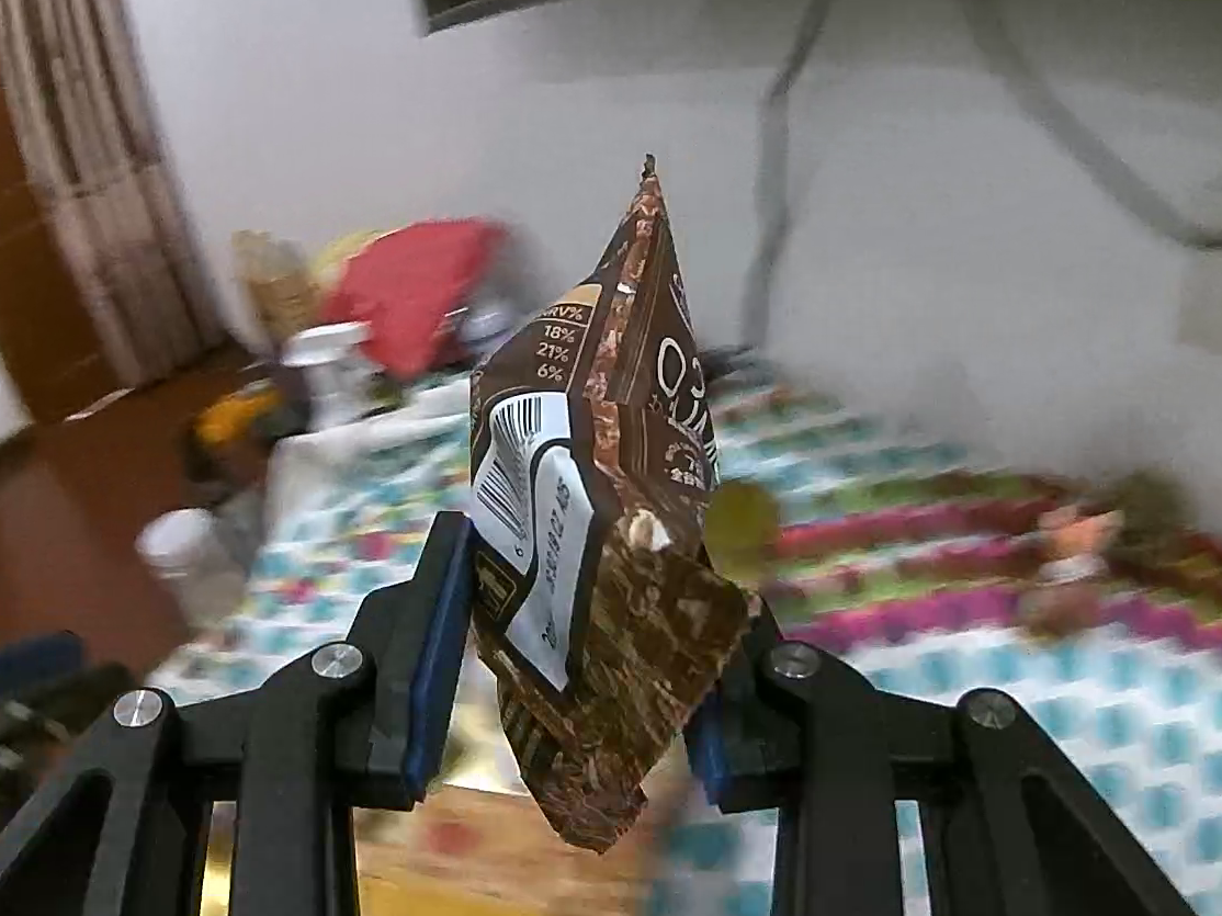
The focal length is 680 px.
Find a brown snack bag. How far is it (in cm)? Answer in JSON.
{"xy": [604, 622], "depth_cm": 8.1}
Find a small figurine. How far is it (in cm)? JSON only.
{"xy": [1061, 602], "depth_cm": 23.6}
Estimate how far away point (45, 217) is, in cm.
199.7
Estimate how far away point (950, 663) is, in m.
0.261
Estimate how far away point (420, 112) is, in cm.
71.7
